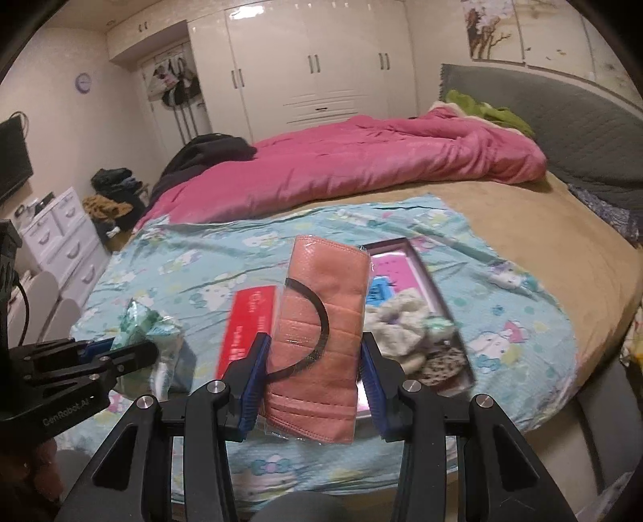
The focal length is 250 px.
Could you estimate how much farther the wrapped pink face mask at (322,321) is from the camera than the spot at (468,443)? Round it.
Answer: Around 5 cm.
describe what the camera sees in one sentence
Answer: A gripper holds a plastic-wrapped salmon-pink pleated item with a dark loop over a bed with a pink blanket and a light blue patterned sheet, with white wardrobes behind.
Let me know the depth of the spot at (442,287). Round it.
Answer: Around 40 cm.
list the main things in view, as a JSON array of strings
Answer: ["gripper jaws", "plastic-wrapped salmon-pink pleated item", "red packet", "tray with small cloth items", "clear and green plastic packet", "light blue patterned sheet", "pink blanket", "bed", "white wardrobes", "white drawers", "TV"]
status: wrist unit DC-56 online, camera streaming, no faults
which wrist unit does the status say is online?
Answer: DC-56
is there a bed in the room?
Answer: Yes, there is.
